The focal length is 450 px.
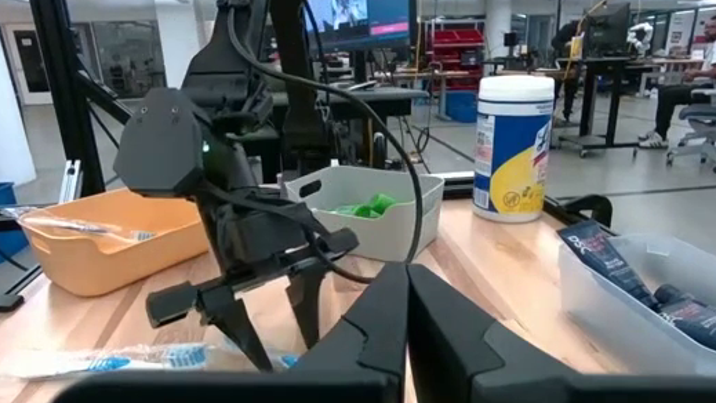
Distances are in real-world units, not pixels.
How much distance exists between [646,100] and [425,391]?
6093 millimetres

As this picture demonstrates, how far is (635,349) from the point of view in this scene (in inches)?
13.76

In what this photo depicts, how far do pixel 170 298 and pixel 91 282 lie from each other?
0.720 feet

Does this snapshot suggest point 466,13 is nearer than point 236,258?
No

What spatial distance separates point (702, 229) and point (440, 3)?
339.8 centimetres

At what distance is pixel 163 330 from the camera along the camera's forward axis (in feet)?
1.429

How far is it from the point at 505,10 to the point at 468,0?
1.392 feet

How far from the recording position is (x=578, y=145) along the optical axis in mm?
4359

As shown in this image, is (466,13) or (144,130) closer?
(144,130)

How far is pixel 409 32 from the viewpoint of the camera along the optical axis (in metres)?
1.034

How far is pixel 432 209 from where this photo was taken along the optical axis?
59.8 centimetres

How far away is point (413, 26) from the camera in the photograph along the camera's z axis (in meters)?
1.035

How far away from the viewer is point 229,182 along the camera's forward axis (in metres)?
0.360

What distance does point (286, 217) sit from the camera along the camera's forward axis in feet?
1.114

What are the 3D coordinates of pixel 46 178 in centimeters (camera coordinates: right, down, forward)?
(-294.0, -21.4, 420.9)

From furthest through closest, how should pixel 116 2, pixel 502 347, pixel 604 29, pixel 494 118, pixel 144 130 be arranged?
pixel 116 2, pixel 604 29, pixel 494 118, pixel 144 130, pixel 502 347

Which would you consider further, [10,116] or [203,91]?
[10,116]

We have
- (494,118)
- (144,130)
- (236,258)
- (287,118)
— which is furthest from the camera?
(287,118)

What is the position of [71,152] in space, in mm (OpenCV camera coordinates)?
(-443, -76, 689)

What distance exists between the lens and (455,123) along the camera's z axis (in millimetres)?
5444

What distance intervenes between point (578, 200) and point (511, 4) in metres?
4.833

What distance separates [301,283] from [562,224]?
1.498ft

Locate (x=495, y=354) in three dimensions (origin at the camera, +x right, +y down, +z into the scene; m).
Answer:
(0.019, 0.021, 0.062)
